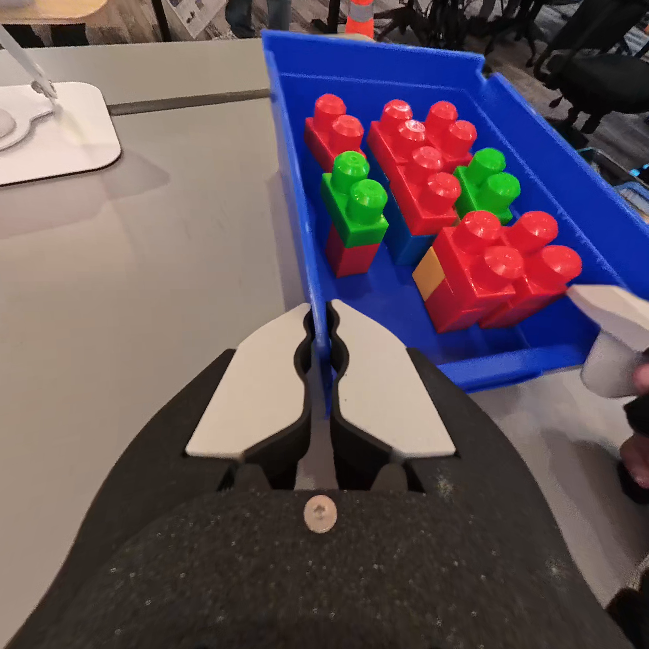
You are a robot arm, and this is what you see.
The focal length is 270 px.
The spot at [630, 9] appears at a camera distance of 1.163 m.
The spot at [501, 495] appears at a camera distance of 0.055 m.
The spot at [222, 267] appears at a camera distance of 0.237 m.
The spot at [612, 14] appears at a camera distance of 1.145 m.
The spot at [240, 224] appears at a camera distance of 0.263 m.
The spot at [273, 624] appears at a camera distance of 0.038 m.
